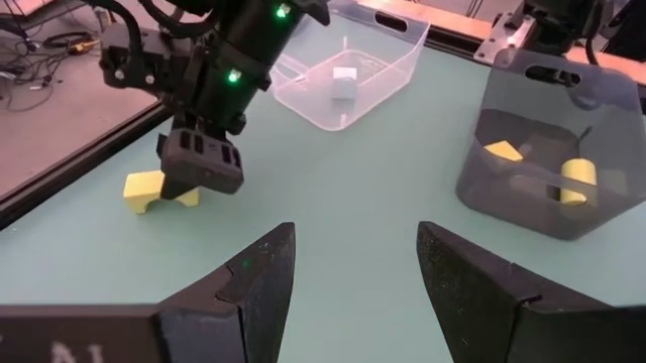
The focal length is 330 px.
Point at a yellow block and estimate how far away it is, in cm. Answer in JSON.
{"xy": [501, 145], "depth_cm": 36.3}
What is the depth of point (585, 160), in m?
0.33
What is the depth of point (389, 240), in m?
0.31
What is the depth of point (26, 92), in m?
1.84
